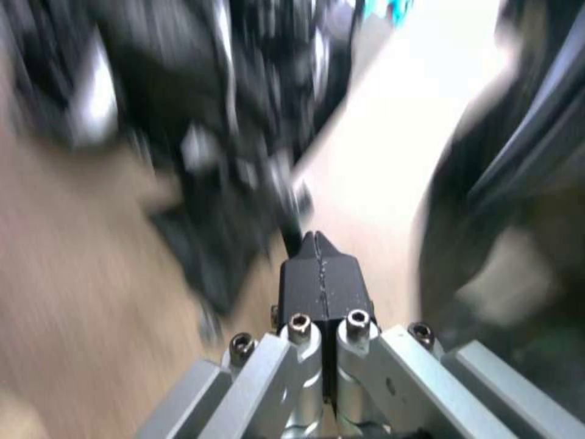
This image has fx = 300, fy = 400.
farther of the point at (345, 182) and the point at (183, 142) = the point at (345, 182)
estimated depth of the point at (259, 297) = 56.8 centimeters
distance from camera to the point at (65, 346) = 31.7 centimeters
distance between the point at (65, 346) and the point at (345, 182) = 51.4 centimeters
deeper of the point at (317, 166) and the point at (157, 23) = the point at (317, 166)
